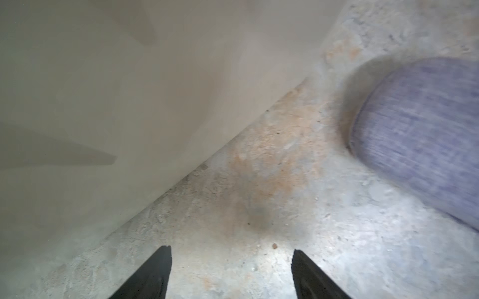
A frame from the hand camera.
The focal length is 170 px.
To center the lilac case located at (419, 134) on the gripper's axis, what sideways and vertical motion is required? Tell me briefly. Move 8.8 cm right and 6.1 cm up.
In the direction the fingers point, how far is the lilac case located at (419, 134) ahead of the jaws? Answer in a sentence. Ignoring sideways offset, the lilac case located at (419, 134) is ahead of the fingertips along the gripper's axis by 1.3 cm.
